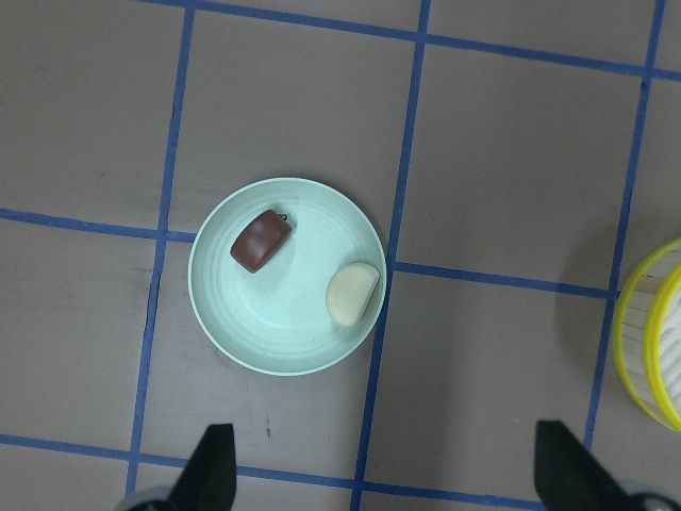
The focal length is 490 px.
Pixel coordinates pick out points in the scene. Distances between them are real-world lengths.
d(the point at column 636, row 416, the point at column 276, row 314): 16 in.
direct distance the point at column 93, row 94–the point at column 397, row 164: 13 in.
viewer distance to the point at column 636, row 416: 21 in.
